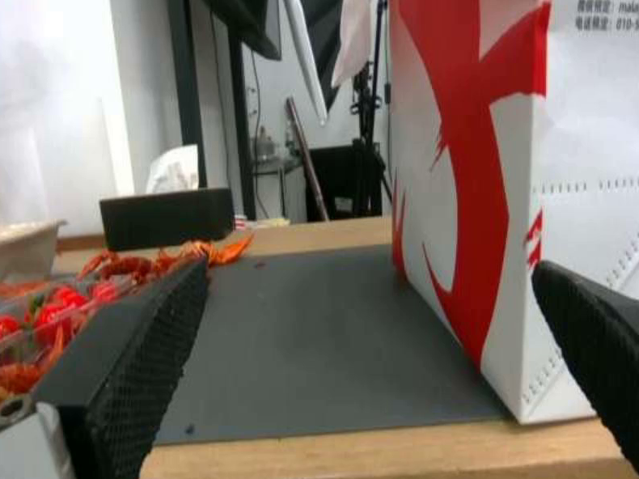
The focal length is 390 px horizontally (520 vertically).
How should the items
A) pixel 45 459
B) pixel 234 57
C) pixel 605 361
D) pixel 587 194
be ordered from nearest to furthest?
pixel 45 459 → pixel 605 361 → pixel 587 194 → pixel 234 57

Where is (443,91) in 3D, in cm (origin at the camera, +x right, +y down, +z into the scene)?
(8.2, -7.3, 25.5)

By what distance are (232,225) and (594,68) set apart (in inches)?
28.59

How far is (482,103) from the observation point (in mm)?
216

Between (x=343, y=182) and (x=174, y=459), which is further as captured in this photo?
(x=343, y=182)

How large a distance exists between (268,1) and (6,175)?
890 mm

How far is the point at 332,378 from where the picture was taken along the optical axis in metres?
0.276

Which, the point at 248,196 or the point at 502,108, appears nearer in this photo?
the point at 502,108

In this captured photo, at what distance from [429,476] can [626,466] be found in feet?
0.305

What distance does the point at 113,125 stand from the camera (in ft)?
2.746

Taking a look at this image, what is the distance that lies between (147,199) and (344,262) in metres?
0.424

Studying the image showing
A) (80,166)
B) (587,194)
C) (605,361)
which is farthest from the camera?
(80,166)

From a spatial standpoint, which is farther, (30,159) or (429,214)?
(30,159)

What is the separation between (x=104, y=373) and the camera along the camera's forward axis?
0.245 feet

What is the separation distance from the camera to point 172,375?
0.098 metres

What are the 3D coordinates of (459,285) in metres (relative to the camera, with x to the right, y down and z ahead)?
(0.094, 0.023, 0.258)

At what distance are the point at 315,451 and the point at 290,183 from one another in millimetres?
2000

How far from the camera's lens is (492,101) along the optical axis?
0.682 feet

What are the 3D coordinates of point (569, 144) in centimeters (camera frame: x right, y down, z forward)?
(12.1, -3.5, 18.5)

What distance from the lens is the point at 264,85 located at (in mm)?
2707

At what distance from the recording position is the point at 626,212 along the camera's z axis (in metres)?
0.192

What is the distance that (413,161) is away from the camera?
317 millimetres

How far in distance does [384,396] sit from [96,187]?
31.00 inches
